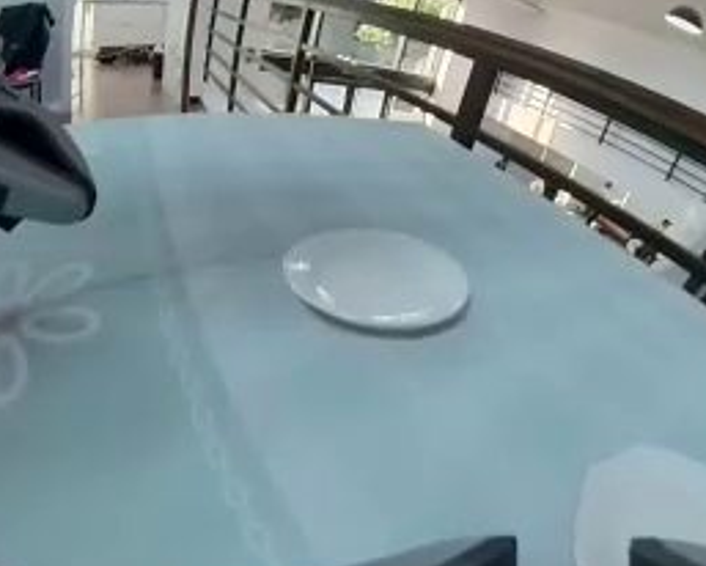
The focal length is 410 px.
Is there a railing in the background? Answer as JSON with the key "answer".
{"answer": "yes"}
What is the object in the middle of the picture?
It is a shiny white plate.
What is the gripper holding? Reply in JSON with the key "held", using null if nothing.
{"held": null}
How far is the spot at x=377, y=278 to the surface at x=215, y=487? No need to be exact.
~22 cm.
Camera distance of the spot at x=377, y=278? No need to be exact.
~39 cm.
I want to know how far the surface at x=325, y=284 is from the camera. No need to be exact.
~38 cm.
